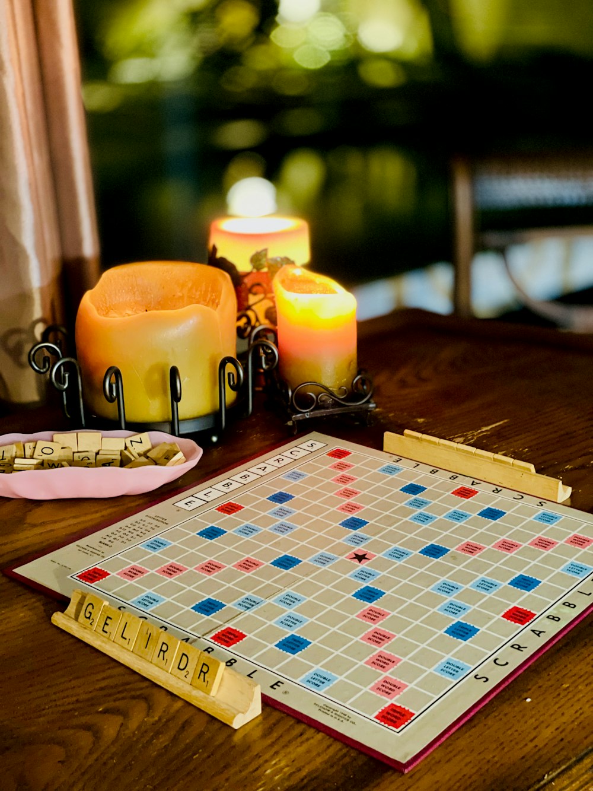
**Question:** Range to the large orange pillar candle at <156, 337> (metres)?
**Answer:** Close to 1.272m.

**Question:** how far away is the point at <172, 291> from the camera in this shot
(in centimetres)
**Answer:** It's roughly 140.6cm from the lens.

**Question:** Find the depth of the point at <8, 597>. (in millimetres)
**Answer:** Close to 1050mm.

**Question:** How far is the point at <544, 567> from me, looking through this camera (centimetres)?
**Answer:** Somewhere near 105.6cm.

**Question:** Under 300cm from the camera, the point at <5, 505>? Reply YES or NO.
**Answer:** YES

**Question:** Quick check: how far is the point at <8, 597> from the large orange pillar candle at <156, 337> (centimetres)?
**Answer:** About 31.7cm.

